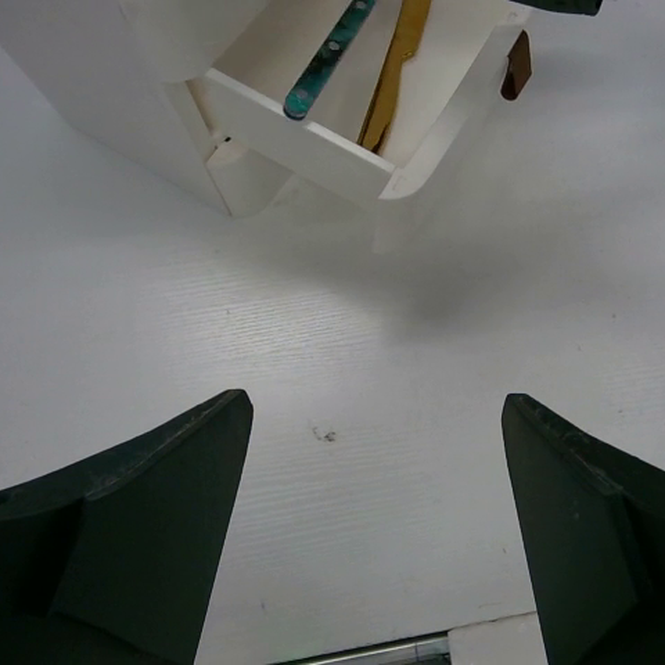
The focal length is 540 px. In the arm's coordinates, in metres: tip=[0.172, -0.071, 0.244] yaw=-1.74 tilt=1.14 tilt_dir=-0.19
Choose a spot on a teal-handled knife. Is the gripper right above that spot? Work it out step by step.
Teal-handled knife: pixel (308, 89)
Where the gripper would land: (370, 453)
Gap right in the picture ≈ -0.036 m
Gap up in the picture ≈ 0.170 m
Picture right, in the arm's axes = (cos(yaw), sin(yaw)) = (cos(-1.74), sin(-1.74)) = (-0.168, -0.986)
Picture up, in the arm's axes = (-sin(yaw), cos(yaw)) = (0.986, -0.168)
Move = gap right × picture right + gap up × picture up = -0.036 × (-0.168, -0.986) + 0.170 × (0.986, -0.168) = (0.174, 0.007) m
New position = tip + move = (0.172, -0.071) + (0.174, 0.007) = (0.346, -0.064) m
Distance to move = √(0.174² + 0.007²) = 0.174 m
Lined up (within 0.02 m)? 0.174 ≥ 0.02, so no
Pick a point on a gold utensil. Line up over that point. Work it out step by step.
Gold utensil: pixel (388, 79)
Where the gripper would land: (370, 453)
Gap right in the picture ≈ 0.007 m
Gap up in the picture ≈ 0.228 m
Picture right, in the arm's axes = (cos(yaw), sin(yaw)) = (cos(-1.74), sin(-1.74)) = (-0.168, -0.986)
Picture up, in the arm's axes = (-sin(yaw), cos(yaw)) = (0.986, -0.168)
Move = gap right × picture right + gap up × picture up = 0.007 × (-0.168, -0.986) + 0.228 × (0.986, -0.168) = (0.224, -0.045) m
New position = tip + move = (0.172, -0.071) + (0.224, -0.045) = (0.396, -0.116) m
Distance to move = √(0.224² + (-0.045)²) = 0.228 m
Already lined up (within 0.02 m)? 0.228 ≥ 0.02, so no
